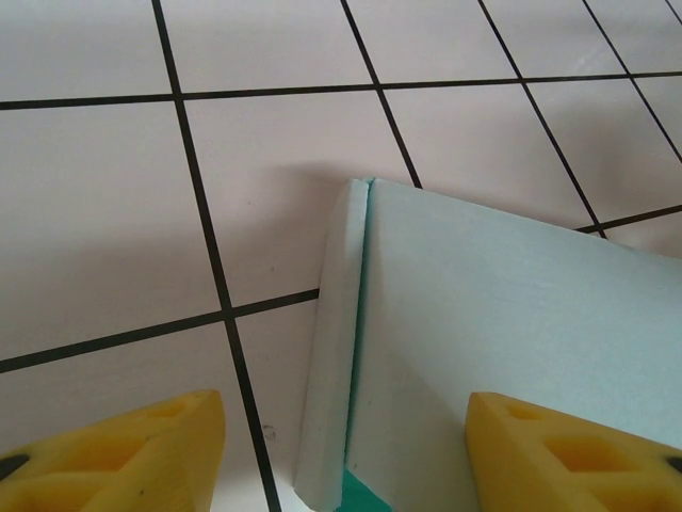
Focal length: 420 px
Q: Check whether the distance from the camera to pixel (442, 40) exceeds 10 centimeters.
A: Yep
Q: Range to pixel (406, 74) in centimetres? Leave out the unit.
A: 23
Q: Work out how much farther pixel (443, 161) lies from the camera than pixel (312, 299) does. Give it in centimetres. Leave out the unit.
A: 5
